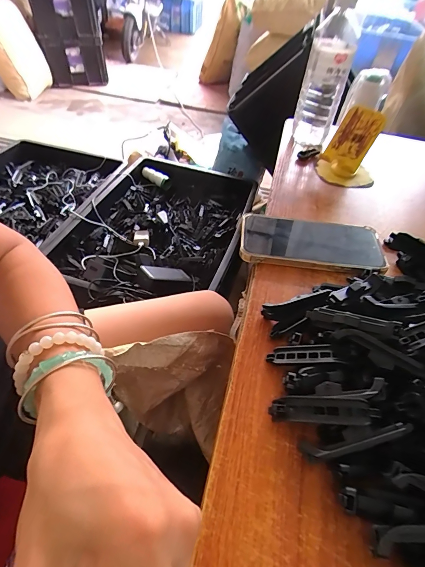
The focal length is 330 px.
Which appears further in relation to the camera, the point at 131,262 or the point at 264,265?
the point at 131,262

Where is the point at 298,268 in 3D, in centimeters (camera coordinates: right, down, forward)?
(9.9, -1.8, 38.3)

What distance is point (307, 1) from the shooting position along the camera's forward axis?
1727 mm

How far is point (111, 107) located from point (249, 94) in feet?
5.180

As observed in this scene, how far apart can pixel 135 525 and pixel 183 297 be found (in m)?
0.370

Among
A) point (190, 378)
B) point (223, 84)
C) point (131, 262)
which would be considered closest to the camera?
point (190, 378)

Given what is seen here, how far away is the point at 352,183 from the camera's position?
54.2 centimetres

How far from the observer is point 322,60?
1.759 feet

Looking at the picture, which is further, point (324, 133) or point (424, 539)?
point (324, 133)

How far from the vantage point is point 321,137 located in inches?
24.04

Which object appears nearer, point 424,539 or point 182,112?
point 424,539

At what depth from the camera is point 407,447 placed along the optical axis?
0.753ft

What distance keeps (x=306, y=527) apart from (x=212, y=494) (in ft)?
0.208

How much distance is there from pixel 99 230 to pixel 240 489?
794mm

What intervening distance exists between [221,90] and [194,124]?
0.623 m

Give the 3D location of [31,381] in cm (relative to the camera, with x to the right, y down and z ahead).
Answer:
(-10.5, 5.6, 19.2)

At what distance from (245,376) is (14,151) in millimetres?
1213

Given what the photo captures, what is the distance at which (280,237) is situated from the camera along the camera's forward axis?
1.312 ft

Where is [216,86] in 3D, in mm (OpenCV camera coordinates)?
(33, -1489, 2518)

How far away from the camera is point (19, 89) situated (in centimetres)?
216.3

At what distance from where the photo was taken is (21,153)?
3.723 ft

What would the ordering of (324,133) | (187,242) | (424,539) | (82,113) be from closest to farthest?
(424,539) → (324,133) → (187,242) → (82,113)

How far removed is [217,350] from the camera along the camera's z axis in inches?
14.33
